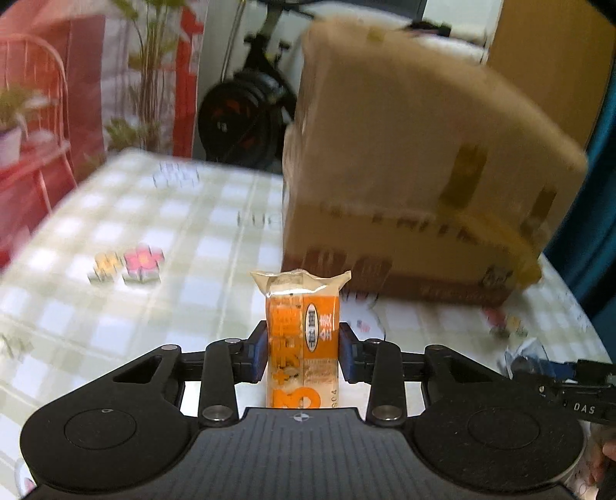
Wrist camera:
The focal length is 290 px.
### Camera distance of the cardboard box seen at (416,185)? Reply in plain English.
I'd estimate 20.2 cm.

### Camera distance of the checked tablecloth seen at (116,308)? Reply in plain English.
I'd estimate 21.3 cm.

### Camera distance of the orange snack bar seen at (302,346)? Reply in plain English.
I'd estimate 13.9 cm.

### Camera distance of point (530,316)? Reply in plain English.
I'd estimate 31.9 cm.

